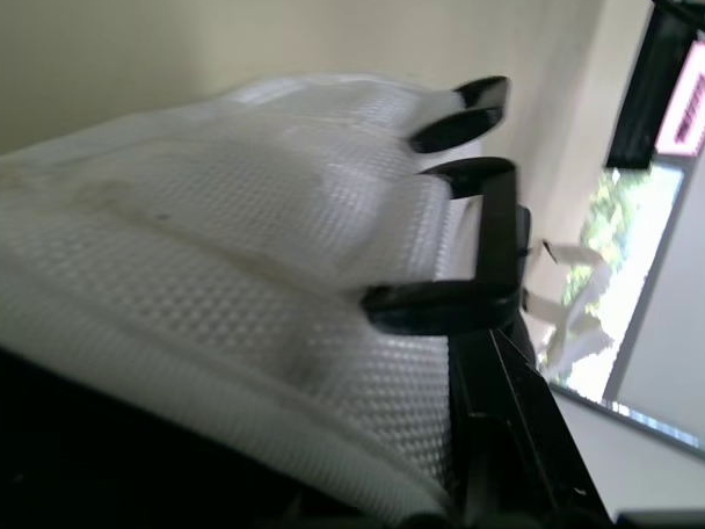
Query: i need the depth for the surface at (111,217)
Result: Close to 6.7 cm.
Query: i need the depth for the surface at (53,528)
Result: Close to 4.8 cm.
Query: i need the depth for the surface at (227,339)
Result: Close to 5.8 cm.
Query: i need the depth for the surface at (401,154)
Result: Close to 9.4 cm.
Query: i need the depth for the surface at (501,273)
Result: Close to 6.3 cm.
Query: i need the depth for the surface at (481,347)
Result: Close to 7.0 cm.
